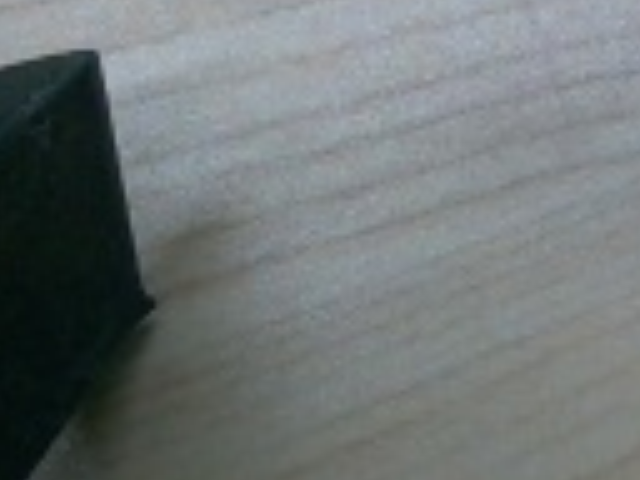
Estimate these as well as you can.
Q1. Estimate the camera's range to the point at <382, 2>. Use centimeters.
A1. 13.2

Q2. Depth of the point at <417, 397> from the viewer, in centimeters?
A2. 12.3

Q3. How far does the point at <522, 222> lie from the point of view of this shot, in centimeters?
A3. 12.4

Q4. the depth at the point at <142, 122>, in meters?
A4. 0.135

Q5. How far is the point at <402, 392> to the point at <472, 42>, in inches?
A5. 1.6

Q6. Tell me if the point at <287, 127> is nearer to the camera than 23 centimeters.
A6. Yes

